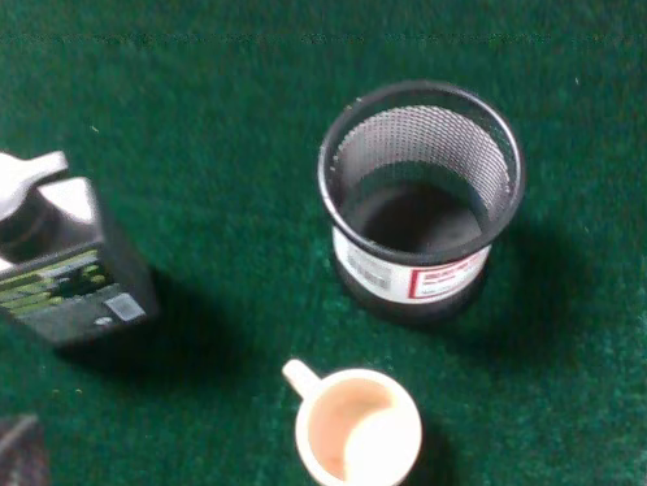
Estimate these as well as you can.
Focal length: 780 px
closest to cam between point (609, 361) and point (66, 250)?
Point (66, 250)
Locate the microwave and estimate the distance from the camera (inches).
This photo doesn't show any microwave.
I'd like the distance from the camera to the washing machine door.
I'd need a view that shows the washing machine door, and this one doesn't.
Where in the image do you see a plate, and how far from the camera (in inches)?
I don't see a plate.
